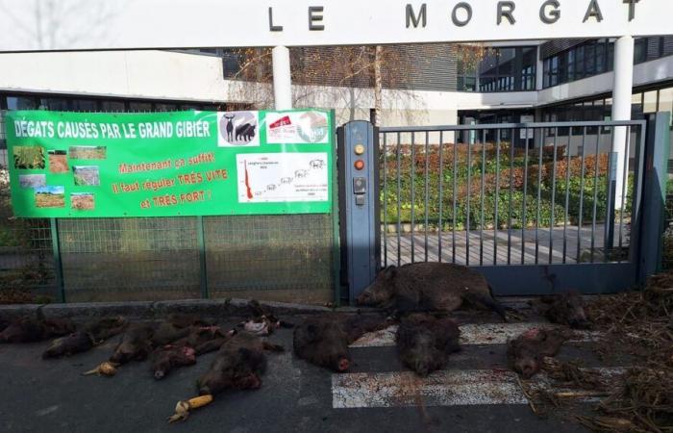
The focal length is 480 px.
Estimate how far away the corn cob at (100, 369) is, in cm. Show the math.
Opposite edges: (83, 372), (115, 373)
Actual span ≈ 27.5 cm
Span in pixels = √((115 - 83)² + (373 - 372)²) = 32 px
Distance = focal length × actual span / span in pixels = 480 × 27.5 / 32 = 412.5 cm
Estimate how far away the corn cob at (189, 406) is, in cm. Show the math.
Opposite edges: (169, 422), (212, 395)
Actual span ≈ 36.9 cm
Span in pixels = √((212 - 169)² + (422 - 395)²) = 51 px
Distance = focal length × actual span / span in pixels = 480 × 36.9 / 51 = 347.3 cm
